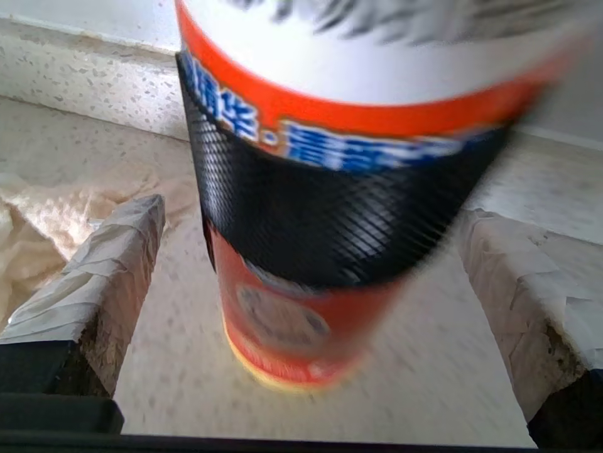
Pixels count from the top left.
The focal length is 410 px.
point-to-point distance the crumpled cloth at x=16, y=252–point x=58, y=358: 116 millimetres
point x=172, y=112 observed depth: 215 millimetres
sensor-to-crumpled cloth at x=16, y=252 distance: 160 millimetres
est. distance point x=300, y=418 to point x=467, y=324: 79 millimetres
more distant: point x=300, y=418 or point x=58, y=358: point x=300, y=418
